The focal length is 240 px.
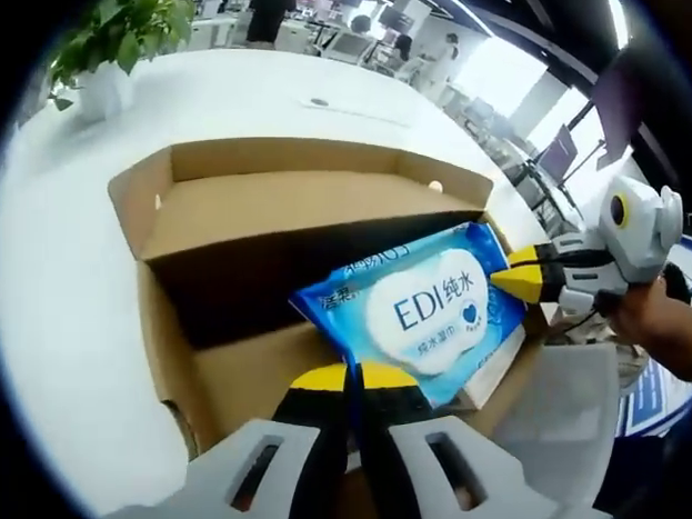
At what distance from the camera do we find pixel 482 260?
0.571 feet

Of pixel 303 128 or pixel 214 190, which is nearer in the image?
pixel 214 190

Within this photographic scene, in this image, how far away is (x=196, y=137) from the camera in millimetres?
247

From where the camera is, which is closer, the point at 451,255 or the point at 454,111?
the point at 451,255

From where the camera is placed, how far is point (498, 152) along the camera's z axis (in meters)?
1.945

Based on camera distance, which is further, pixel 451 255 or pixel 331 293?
pixel 451 255

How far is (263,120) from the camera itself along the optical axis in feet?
1.031

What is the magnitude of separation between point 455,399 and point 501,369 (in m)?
0.050

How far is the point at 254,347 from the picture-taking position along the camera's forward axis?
0.512ft

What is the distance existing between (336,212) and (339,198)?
3.3 cm

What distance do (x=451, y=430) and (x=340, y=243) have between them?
118mm

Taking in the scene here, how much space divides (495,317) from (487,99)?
516.0 centimetres

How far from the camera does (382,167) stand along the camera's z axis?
0.309 m

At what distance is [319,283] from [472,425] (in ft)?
0.459

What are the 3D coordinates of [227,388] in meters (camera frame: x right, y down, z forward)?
(-0.085, 0.090, 0.131)

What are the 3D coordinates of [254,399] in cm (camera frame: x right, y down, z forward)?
(-6.5, 9.8, 13.5)

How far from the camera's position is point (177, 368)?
3.18 inches

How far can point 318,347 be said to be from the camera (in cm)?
17.3

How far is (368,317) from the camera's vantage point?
0.415ft

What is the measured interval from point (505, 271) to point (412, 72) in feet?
10.877

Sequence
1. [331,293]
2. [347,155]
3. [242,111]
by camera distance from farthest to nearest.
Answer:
[242,111] → [347,155] → [331,293]

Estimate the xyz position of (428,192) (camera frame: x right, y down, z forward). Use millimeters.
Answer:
(91, -74, 242)

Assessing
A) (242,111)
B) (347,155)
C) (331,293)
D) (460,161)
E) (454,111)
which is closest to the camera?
(331,293)
